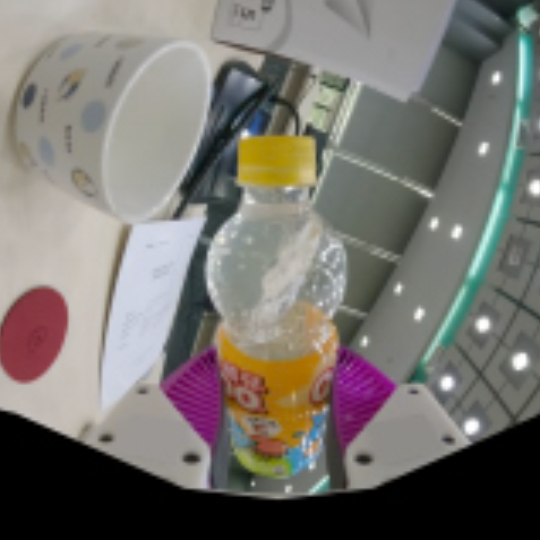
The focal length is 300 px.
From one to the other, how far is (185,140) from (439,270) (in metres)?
4.167

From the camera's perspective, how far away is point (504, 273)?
225.2 centimetres

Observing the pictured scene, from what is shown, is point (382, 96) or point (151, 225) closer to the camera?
point (151, 225)

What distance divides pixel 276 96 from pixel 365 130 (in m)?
4.681

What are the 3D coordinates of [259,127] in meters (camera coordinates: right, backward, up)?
(-0.017, -0.418, 0.217)

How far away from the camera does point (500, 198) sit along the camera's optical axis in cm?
260.2

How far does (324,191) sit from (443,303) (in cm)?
277.5

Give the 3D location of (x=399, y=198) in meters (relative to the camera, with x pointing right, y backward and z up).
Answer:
(2.258, -4.740, 1.199)

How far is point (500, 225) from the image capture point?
2514mm

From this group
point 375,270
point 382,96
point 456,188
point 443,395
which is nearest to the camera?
point 443,395

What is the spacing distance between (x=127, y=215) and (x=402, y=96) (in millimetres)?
265

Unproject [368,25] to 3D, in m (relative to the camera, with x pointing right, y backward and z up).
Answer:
(0.089, -0.187, 0.217)

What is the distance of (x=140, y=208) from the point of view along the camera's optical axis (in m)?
0.144

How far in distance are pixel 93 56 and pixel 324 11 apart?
0.221 m

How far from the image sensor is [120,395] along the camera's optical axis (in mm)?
394

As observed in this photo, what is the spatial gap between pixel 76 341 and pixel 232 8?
37.0 centimetres

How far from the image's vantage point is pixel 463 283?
2.934 meters

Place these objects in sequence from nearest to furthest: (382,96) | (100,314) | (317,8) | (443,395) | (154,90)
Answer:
(154,90), (317,8), (100,314), (443,395), (382,96)

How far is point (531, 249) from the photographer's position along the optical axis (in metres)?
1.892

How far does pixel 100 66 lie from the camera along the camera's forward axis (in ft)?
0.264

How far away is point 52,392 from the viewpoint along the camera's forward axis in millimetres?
209

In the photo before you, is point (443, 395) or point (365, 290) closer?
point (443, 395)
